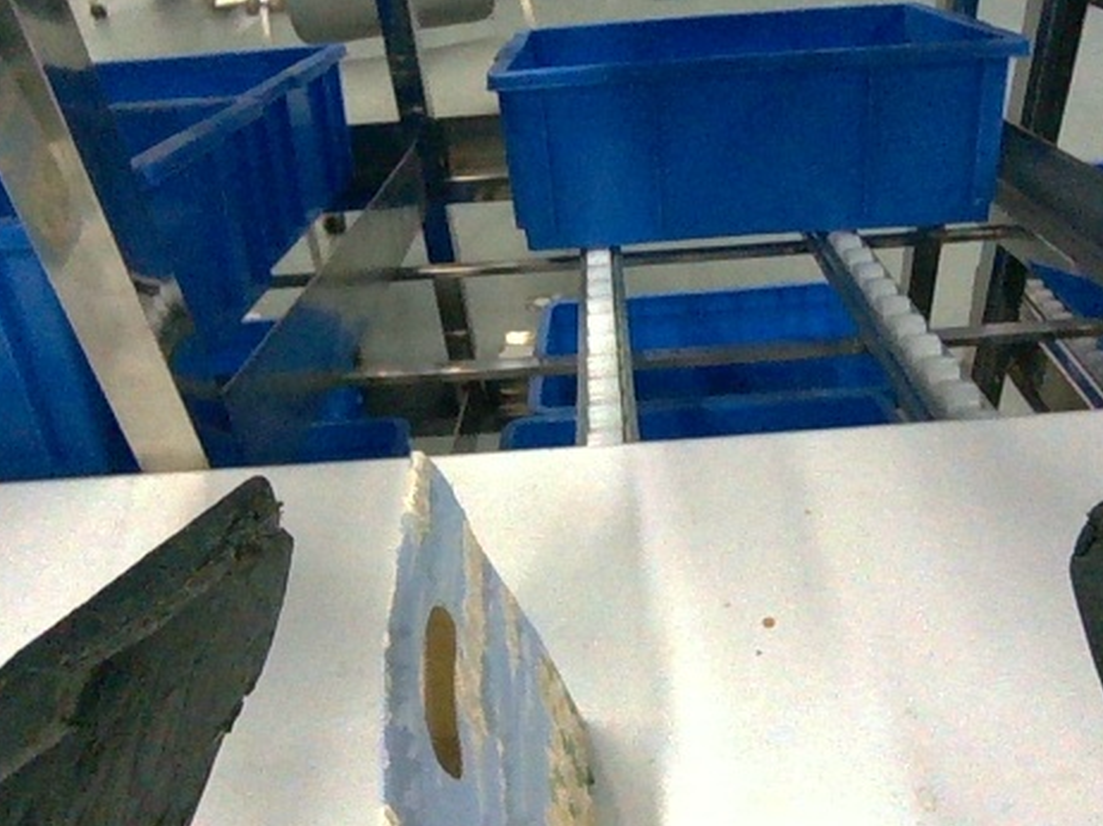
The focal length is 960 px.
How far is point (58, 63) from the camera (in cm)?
38.6
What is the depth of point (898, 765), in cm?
34.0
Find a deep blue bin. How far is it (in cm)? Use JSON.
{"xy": [839, 115], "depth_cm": 83.9}
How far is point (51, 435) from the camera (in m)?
0.56
